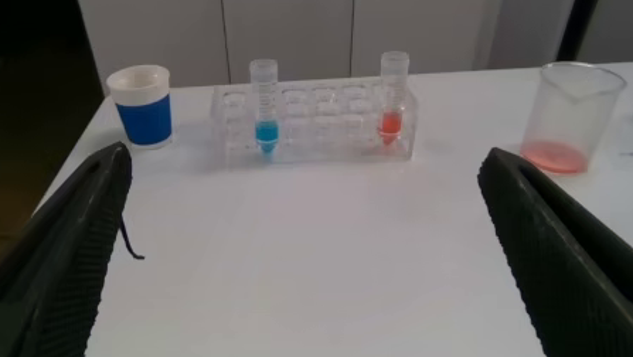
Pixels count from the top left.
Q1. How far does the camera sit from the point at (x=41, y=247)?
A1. The camera is 78 millimeters from the point at (x=41, y=247).

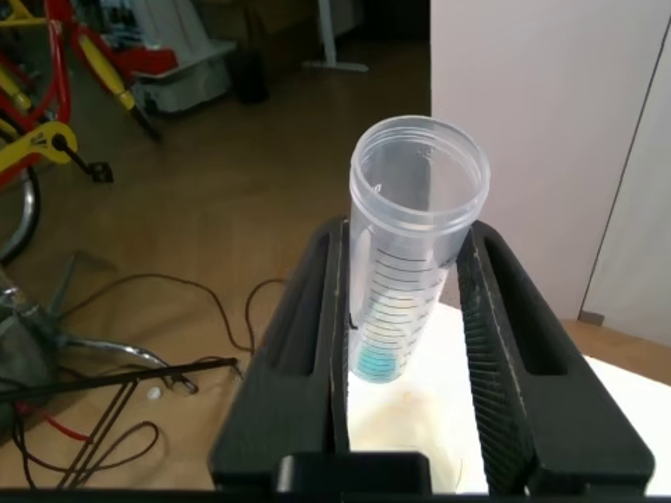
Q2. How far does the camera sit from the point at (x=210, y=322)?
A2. The camera is 1467 millimeters from the point at (x=210, y=322).

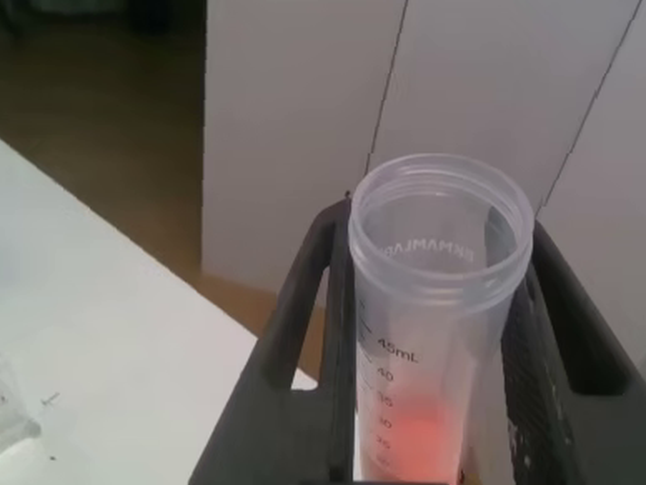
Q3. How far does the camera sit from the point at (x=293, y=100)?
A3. The camera is 1222 millimeters from the point at (x=293, y=100).

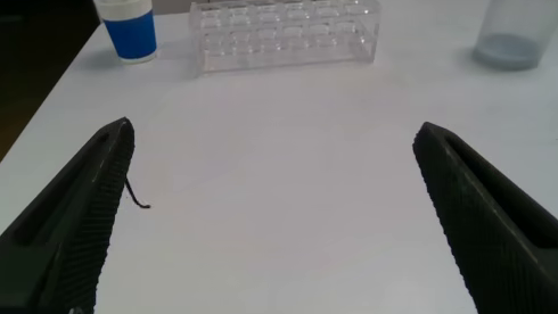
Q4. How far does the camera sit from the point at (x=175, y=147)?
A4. The camera is 375 millimeters from the point at (x=175, y=147).

